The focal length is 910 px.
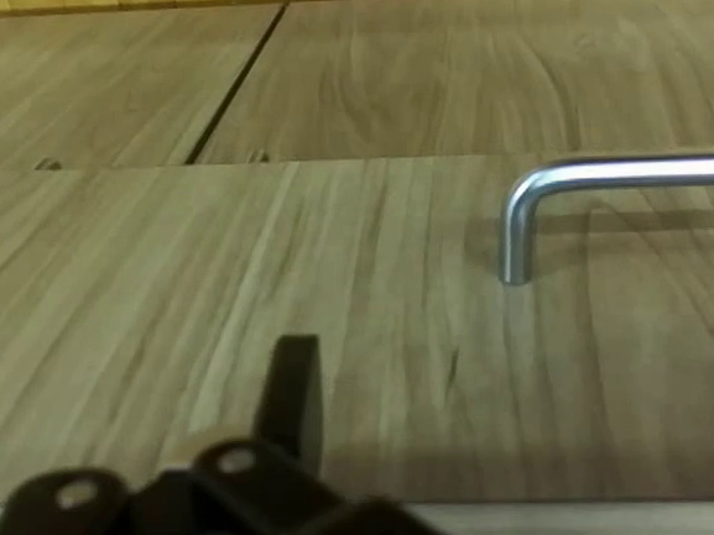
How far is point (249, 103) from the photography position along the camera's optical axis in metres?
0.596

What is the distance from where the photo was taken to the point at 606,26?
26.39 inches

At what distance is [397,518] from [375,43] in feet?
2.018

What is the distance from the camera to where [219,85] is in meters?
0.626

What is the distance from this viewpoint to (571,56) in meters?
0.618

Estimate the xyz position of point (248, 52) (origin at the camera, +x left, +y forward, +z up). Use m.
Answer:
(0.081, 0.687, 0.162)

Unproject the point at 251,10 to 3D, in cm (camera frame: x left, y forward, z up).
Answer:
(9.1, 80.1, 22.6)

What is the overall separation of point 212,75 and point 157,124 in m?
0.093

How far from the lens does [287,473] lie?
0.374 ft

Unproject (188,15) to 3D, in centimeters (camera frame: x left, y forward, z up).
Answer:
(14.5, 79.6, 21.9)

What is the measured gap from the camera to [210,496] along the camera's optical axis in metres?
0.111

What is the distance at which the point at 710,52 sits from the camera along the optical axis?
604mm

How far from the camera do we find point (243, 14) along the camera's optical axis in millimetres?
793

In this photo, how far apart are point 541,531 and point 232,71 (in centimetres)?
54.1

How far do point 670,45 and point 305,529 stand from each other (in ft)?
1.976

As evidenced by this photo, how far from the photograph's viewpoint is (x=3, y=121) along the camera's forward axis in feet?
1.949
